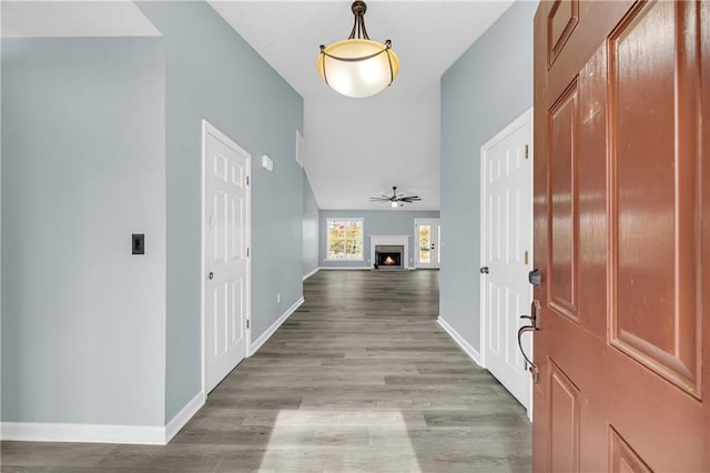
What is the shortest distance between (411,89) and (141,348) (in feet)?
13.6

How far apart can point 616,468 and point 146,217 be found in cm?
217

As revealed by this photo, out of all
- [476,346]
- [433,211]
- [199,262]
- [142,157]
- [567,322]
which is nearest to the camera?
[567,322]

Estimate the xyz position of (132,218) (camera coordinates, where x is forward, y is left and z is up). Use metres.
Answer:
(1.84, 1.28, 0.11)

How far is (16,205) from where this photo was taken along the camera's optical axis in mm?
1856

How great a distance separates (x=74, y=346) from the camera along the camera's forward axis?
1.86 metres

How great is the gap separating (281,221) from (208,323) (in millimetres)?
1860

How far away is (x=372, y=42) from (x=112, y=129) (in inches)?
68.9

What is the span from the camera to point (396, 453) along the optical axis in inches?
69.6

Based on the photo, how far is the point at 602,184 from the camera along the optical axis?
644 millimetres

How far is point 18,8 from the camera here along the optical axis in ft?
5.27

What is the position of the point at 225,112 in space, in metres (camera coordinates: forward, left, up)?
(2.58, 1.04, 1.00)

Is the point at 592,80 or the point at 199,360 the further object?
the point at 199,360

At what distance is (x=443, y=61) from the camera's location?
353 cm

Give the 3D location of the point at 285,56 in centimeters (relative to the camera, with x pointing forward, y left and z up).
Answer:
(334, 72, 188)

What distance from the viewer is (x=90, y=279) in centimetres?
185

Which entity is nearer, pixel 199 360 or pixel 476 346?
pixel 199 360

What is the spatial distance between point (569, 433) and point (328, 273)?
9156 mm

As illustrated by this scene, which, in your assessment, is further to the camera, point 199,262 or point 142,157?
point 199,262

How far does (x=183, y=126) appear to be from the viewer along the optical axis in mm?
2025

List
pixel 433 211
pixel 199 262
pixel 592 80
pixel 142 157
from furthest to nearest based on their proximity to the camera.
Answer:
pixel 433 211 → pixel 199 262 → pixel 142 157 → pixel 592 80

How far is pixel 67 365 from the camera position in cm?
187

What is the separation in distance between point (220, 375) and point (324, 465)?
1.26 meters
